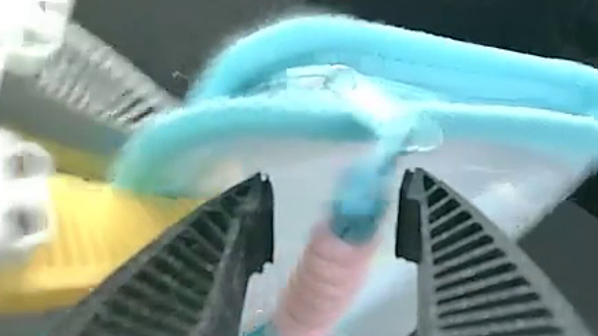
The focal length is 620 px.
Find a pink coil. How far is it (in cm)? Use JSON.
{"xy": [332, 269], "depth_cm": 14.8}
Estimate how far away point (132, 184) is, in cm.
14.3
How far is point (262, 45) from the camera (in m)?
0.139
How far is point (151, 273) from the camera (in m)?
0.101
